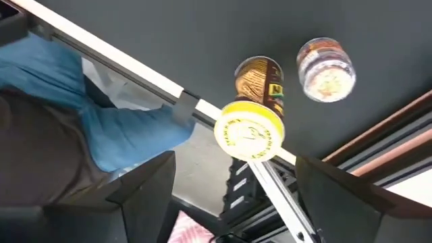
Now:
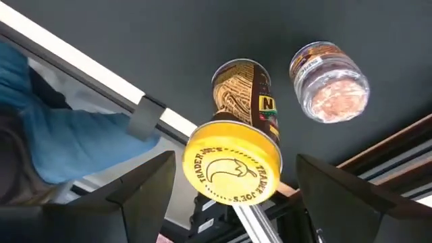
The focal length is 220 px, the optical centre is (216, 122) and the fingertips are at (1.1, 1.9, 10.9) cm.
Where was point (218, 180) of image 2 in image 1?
[239, 143]
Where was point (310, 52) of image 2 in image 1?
[310, 47]
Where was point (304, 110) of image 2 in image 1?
[305, 92]
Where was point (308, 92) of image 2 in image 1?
[307, 78]
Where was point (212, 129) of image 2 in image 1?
[235, 106]
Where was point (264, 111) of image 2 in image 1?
[272, 95]
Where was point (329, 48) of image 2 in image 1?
[326, 43]
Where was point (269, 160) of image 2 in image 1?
[275, 128]
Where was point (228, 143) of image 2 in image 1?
[245, 116]
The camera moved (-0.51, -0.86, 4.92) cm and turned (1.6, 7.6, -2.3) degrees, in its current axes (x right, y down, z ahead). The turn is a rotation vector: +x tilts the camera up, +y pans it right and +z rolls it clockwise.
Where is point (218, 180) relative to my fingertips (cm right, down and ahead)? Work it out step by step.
Match in image 1: (239, 143)
Lens distortion: small
Without the rotation = (239, 143) rotated by (-1.6, -7.6, 2.3) degrees = (209, 149)
Disparity in y = 149 - 180 = -31 px
Pixels from centre = 149 - 122 = 27 px
Depth = (focal length × move down - pixels from centre × move ahead) / disparity = (220 × (-0.86) - 27 × 4.92) / (-31) = (-189.2 - 132.84) / (-31) = -322.04 / (-31) = 10.4 cm
Right of the camera = (x - centre x) × depth / focal length = (218 - 216) × 10.4 / 220 = 0.1 cm
Down from the camera = (y - centre y) × depth / focal length = (180 - 122) × 10.4 / 220 = 2.7 cm
From the fingertips = (right, down, depth) - fingertips = (0.1, 2.7, 10.4) - (1.1, 1.9, 10.9) = (-1.0, 0.8, -0.5) cm
If I closed now, would that point be between the fingertips? yes
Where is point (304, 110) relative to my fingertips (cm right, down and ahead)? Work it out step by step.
Match in image 1: (305, 92)
Lens distortion: small
Without the rotation = (305, 92) rotated by (-1.6, -7.6, 2.3) degrees = (273, 102)
Disparity in x = 273 - 304 = -31 px
Pixels from centre = 273 - 216 = 57 px
Depth = (focal length × move right - pixels from centre × move ahead) / disparity = (220 × (-0.51) - 57 × 4.92) / (-31) = (-112.2 - 280.44) / (-31) = -392.64 / (-31) = 12.7 cm
Right of the camera = (x - centre x) × depth / focal length = (304 - 216) × 12.7 / 220 = 5.1 cm
Down from the camera = (y - centre y) × depth / focal length = (110 - 122) × 12.7 / 220 = -0.7 cm
From the fingertips = (right, down, depth) - fingertips = (5.1, -0.7, 12.7) - (1.1, 1.9, 10.9) = (4.0, -2.6, 1.8) cm
If I closed now, would that point be between the fingertips? no
